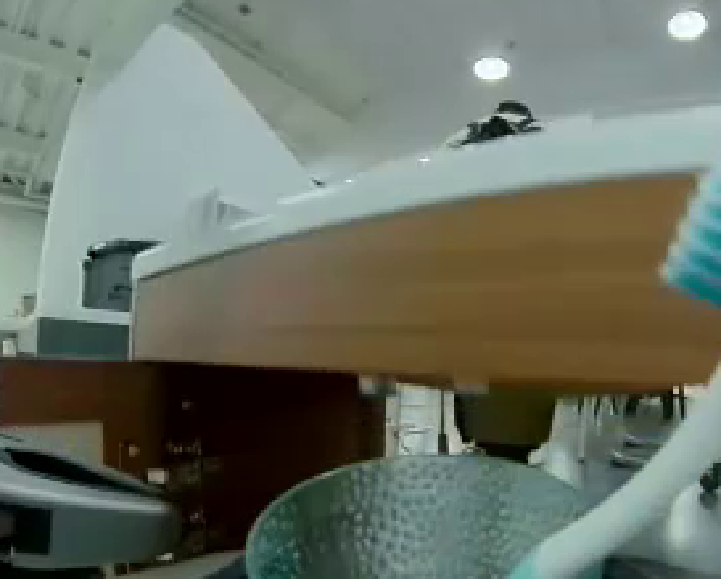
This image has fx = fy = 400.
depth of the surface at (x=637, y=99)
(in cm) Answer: 523.8
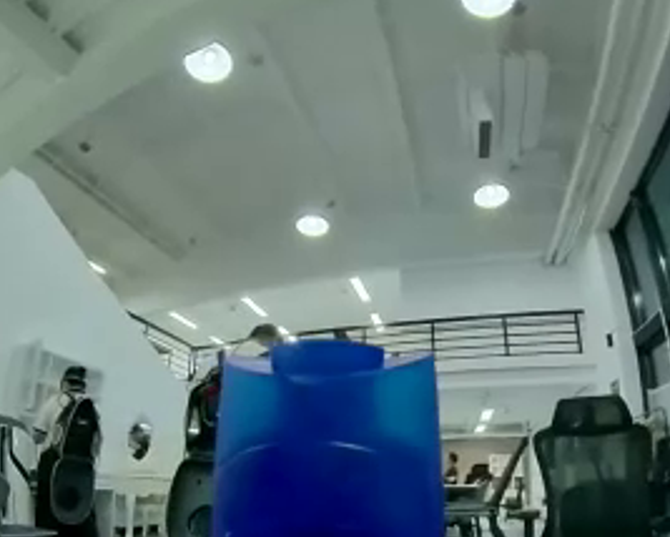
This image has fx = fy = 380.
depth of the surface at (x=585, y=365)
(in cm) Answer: 507.1
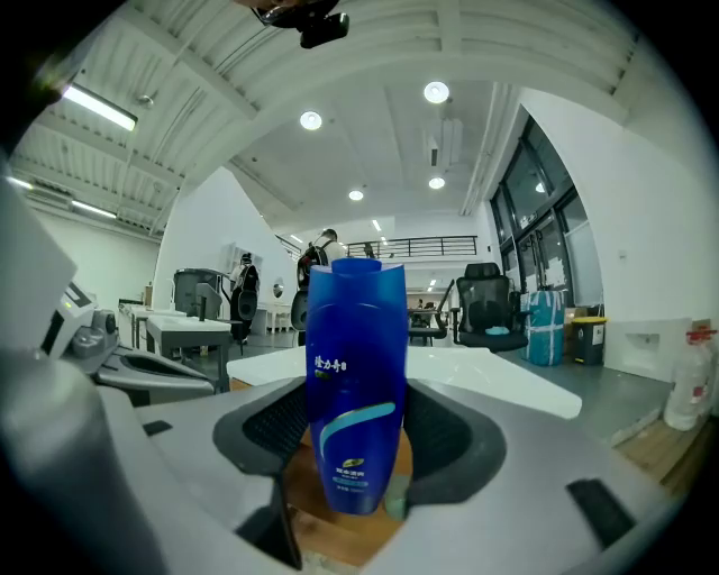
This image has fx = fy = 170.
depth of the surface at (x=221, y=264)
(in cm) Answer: 263.2
